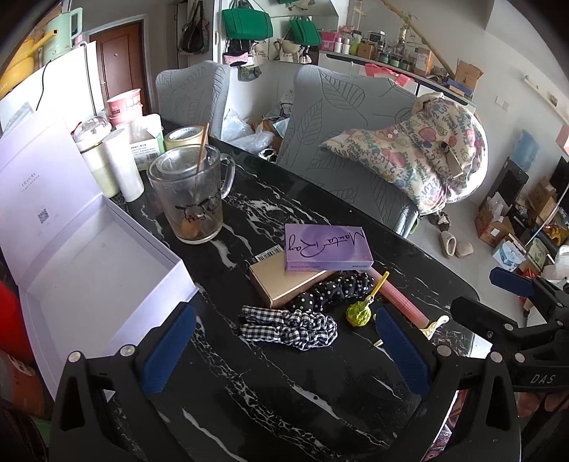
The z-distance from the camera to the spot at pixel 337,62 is 1136 mm.
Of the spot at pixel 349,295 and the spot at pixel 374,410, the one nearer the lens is the spot at pixel 374,410.
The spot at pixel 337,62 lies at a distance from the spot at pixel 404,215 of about 1417 mm.
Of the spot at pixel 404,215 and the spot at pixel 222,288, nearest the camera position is the spot at pixel 222,288.
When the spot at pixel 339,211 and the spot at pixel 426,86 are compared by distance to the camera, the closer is the spot at pixel 339,211.
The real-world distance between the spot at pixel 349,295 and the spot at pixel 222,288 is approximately 141 mm.
